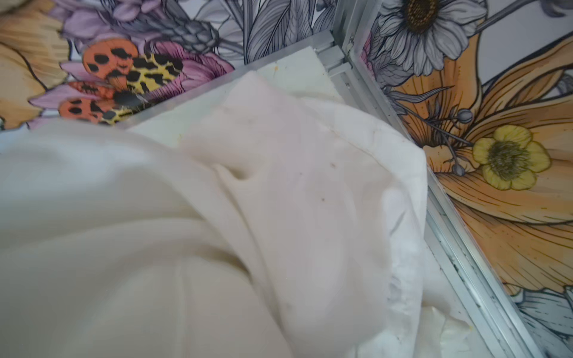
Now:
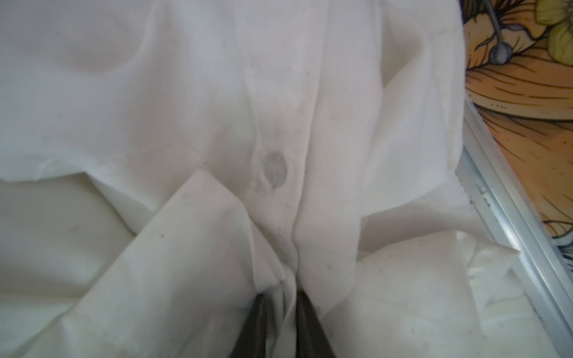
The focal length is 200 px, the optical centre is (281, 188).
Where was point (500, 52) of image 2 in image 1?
[458, 169]
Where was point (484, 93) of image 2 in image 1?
[452, 189]
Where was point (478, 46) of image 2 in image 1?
[445, 162]
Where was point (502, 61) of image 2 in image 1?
[460, 174]
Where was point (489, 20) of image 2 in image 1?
[449, 150]
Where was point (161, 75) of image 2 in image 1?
[274, 205]
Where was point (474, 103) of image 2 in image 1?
[447, 193]
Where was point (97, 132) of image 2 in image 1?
[250, 236]
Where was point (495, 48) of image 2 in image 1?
[455, 165]
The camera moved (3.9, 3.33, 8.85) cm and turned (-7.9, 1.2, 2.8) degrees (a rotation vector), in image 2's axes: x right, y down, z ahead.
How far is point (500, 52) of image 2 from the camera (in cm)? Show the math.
In image 1: (458, 169)
Lens distortion: small, but non-square pixels can throw off triangulation
Depth by eye ≈ 16.0 cm
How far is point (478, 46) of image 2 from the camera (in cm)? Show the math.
In image 1: (445, 162)
Lens distortion: small, but non-square pixels can throw off triangulation
Depth by eye ≈ 17.0 cm
